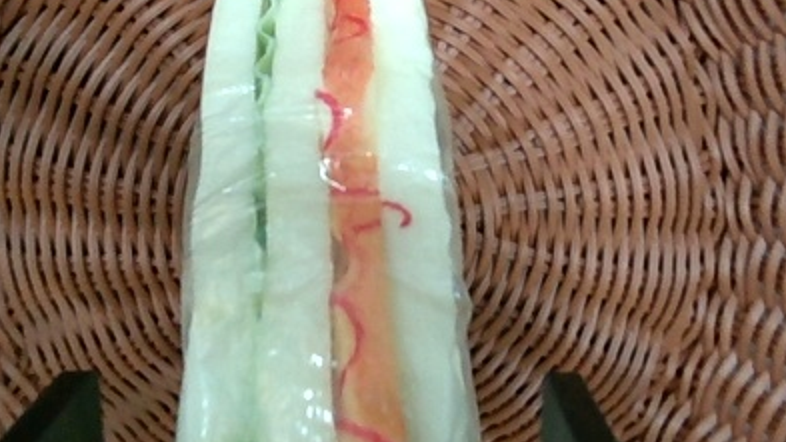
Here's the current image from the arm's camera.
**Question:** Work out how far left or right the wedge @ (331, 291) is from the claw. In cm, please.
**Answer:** right 0.3 cm

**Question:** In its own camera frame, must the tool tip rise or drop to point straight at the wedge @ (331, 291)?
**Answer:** up

